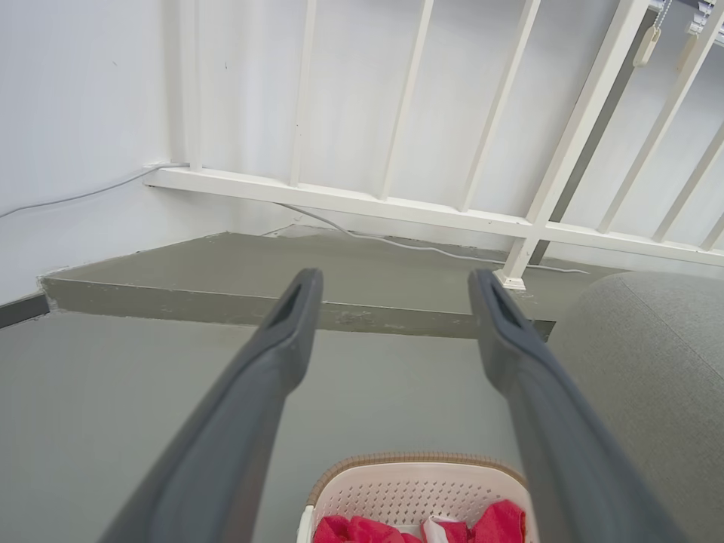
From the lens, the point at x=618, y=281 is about 57.0 centimeters away.
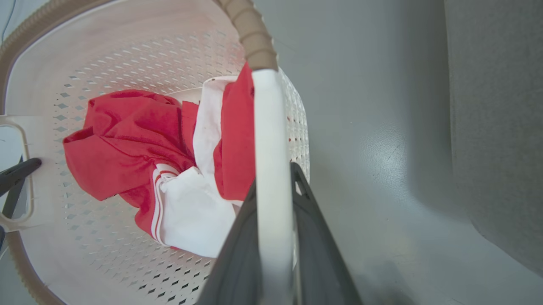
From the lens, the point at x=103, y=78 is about 19.5 centimeters away.
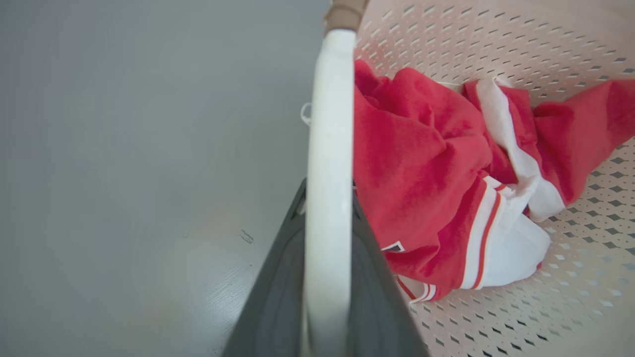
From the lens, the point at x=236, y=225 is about 37.1 centimeters away.
